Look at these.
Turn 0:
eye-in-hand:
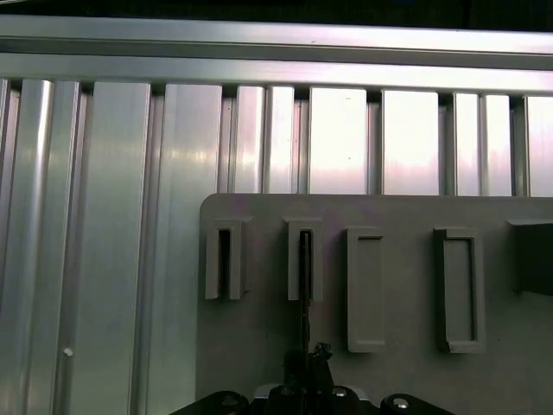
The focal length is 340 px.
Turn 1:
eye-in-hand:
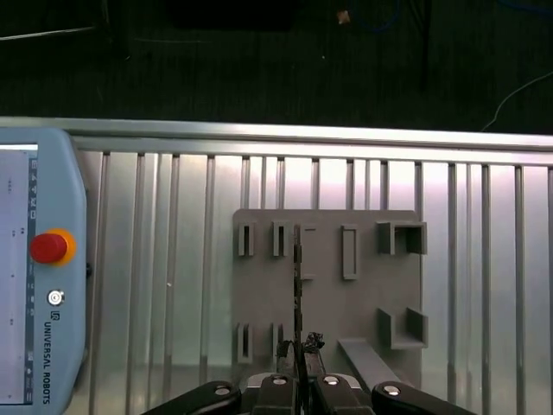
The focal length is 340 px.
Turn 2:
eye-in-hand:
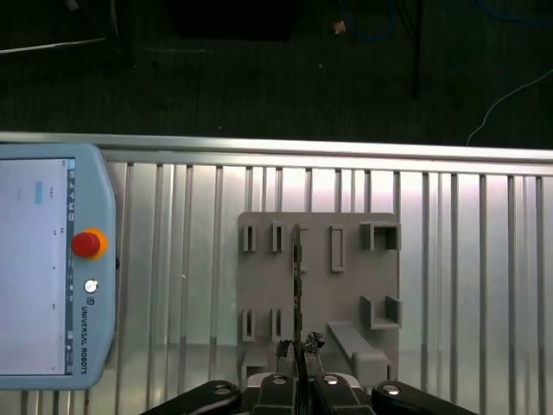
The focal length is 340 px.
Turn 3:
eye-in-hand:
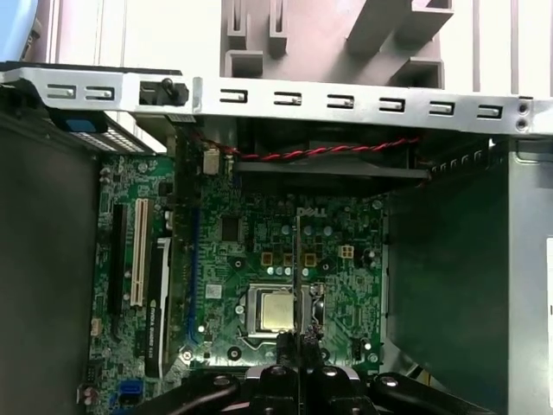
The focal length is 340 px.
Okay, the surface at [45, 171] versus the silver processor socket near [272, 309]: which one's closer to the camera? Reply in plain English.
The surface at [45, 171] is closest.

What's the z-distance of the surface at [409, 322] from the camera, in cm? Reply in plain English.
I'd estimate 26.1 centimeters.

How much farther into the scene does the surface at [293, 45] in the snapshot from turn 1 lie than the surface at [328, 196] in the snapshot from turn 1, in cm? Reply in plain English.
About 86.6 centimeters.

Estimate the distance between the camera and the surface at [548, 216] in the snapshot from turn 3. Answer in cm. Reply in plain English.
I'd say 15.9 centimeters.

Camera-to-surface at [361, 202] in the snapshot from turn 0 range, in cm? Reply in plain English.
17.7 centimeters.

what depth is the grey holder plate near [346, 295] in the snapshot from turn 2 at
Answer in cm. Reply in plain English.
44.3 centimeters or so.

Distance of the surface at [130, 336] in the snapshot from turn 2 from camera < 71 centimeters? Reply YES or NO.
YES

